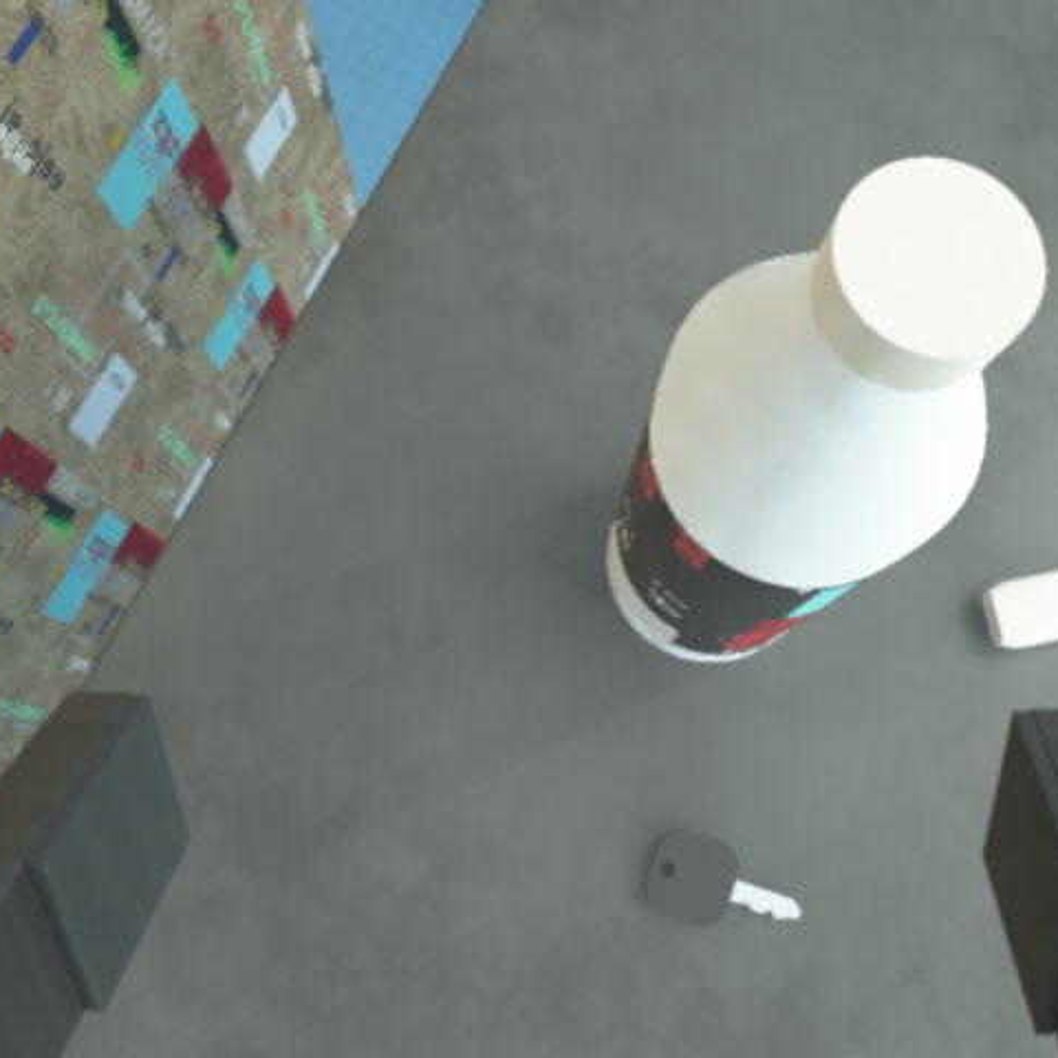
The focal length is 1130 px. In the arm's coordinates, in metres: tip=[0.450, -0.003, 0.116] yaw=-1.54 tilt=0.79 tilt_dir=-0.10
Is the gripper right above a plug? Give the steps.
Plug: at (1056, 605)
Where the gripper would land if lowered vertically: (543, 795)
Offset right in the image ≈ 0.153 m
Offset up in the image ≈ 0.059 m
Image right, in the arm's axes = (cos(yaw), sin(yaw)) = (cos(-1.54), sin(-1.54)) = (0.031, -1.000)
Image up, in the arm's axes = (-sin(yaw), cos(yaw)) = (1.000, 0.031)
Move = offset right × image right + offset up × image up = 0.153 × (0.031, -1.000) + 0.059 × (1.000, 0.031) = (0.064, -0.151) m
Goal = tip + move = (0.450, -0.003) + (0.064, -0.151) = (0.514, -0.154) m
Length of the move = √(0.064² + (-0.151)²) = 0.164 m
Lined up (within 0.02 m)? 0.164 ≥ 0.02, so no
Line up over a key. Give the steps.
Key: at (704, 882)
Where the gripper would land if lowered vertically: (543, 795)
Offset right in the image ≈ 0.046 m
Offset up in the image ≈ -0.023 m
Image right, in the arm's axes = (cos(yaw), sin(yaw)) = (cos(-1.54), sin(-1.54)) = (0.031, -1.000)
Image up, in the arm's axes = (-sin(yaw), cos(yaw)) = (1.000, 0.031)
Move = offset right × image right + offset up × image up = 0.046 × (0.031, -1.000) + (-0.023) × (1.000, 0.031) = (-0.022, -0.047) m
Goal = tip + move = (0.450, -0.003) + (-0.022, -0.047) = (0.428, -0.050) m
Length of the move = √((-0.022)² + (-0.047)²) = 0.052 m
Lined up already (within 0.02 m)? 0.052 ≥ 0.02, so no
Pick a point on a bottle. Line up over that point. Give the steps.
Bottle: at (823, 413)
Where the gripper would land if lowered vertically: (543, 795)
Offset right in the image ≈ 0.038 m
Offset up in the image ≈ 0.057 m
Image right, in the arm's axes = (cos(yaw), sin(yaw)) = (cos(-1.54), sin(-1.54)) = (0.031, -1.000)
Image up, in the arm's axes = (-sin(yaw), cos(yaw)) = (1.000, 0.031)
Move = offset right × image right + offset up × image up = 0.038 × (0.031, -1.000) + 0.057 × (1.000, 0.031) = (0.058, -0.036) m
Goal = tip + move = (0.450, -0.003) + (0.058, -0.036) = (0.508, -0.039) m
Length of the move = √(0.058² + (-0.036)²) = 0.068 m
Lined up already (within 0.02 m)? 0.068 ≥ 0.02, so no
